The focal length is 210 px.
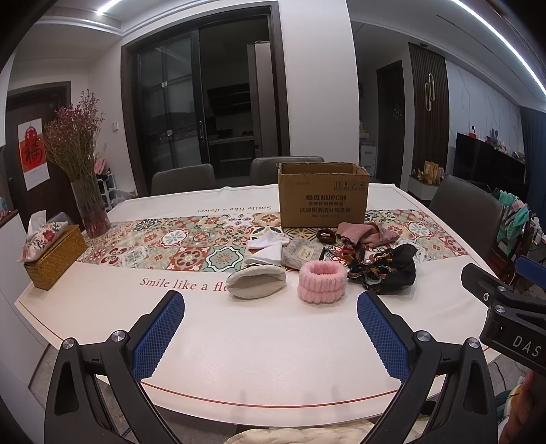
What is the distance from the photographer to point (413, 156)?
2.22 m

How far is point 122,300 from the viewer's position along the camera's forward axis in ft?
1.17

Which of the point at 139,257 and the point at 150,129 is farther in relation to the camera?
the point at 150,129

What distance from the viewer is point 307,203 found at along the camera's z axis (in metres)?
0.53

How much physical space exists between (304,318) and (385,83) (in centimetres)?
389.8

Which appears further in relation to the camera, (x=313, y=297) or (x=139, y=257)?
(x=139, y=257)

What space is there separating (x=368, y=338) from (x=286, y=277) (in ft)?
0.60

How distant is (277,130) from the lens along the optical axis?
163.4cm

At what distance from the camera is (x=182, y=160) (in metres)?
1.83

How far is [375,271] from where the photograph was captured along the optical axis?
0.34 metres

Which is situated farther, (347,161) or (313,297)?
(347,161)

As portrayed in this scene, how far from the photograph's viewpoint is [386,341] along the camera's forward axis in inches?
2.87

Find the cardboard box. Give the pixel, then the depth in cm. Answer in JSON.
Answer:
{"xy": [322, 195], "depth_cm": 51.4}

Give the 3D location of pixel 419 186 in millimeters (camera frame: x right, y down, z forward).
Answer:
(1873, -578, 2107)

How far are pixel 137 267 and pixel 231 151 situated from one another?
342.1 centimetres

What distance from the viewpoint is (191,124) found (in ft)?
5.39

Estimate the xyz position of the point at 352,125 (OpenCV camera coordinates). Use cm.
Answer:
(67.7, -88.2, 148.7)

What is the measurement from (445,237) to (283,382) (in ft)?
1.94
